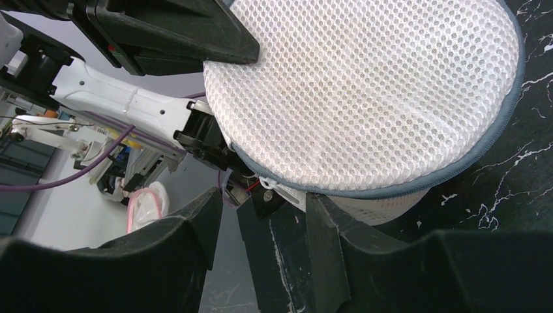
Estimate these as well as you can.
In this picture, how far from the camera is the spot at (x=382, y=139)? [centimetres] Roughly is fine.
13cm
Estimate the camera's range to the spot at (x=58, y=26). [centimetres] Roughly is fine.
52cm
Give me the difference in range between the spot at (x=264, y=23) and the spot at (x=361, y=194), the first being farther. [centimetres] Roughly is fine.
3cm
